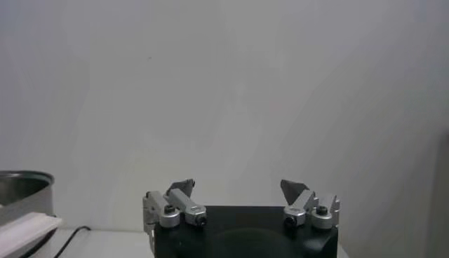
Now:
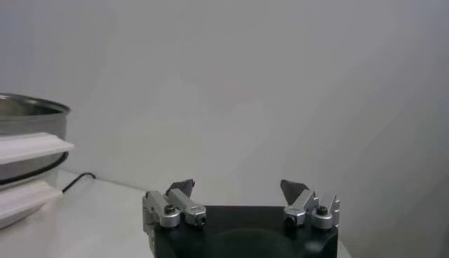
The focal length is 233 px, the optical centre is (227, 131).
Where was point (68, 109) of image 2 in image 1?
[51, 178]
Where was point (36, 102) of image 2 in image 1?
[19, 175]
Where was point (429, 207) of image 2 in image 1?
[412, 198]
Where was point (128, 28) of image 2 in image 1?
[100, 79]
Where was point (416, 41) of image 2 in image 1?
[367, 49]
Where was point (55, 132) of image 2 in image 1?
[43, 208]
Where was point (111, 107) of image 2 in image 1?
[96, 157]
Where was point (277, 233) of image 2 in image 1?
on the gripper
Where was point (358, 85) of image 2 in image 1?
[325, 97]
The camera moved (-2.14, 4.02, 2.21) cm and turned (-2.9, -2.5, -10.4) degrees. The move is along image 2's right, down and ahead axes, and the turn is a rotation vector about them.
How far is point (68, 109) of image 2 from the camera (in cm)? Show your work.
In image 1: (51, 178)
Lens distortion: small
Corrected for the turn = (51, 178) rotated by (2.9, 2.5, 10.4) degrees = (63, 134)
Parallax in y = 134 - 109 = 25 px
Pixels from centre = 134 - 131 = 3 px
Depth = (focal length × move down - pixels from centre × move ahead) / parallax = (233 × 4.02 - 3 × 2.21) / 25 = (936.66 - 6.63) / 25 = 930.03 / 25 = 37.2 cm
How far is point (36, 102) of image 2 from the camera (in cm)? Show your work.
In image 1: (19, 175)
Lens distortion: small
Corrected for the turn = (19, 175) rotated by (2.9, 2.5, 10.4) degrees = (34, 126)
Parallax in y = 126 - 102 = 24 px
Pixels from centre = 126 - 131 = -5 px
Depth = (focal length × move down - pixels from centre × move ahead) / parallax = (233 × 4.02 - (-5) × 2.21) / 24 = (936.66 - (-11.05)) / 24 = 947.71 / 24 = 39.5 cm
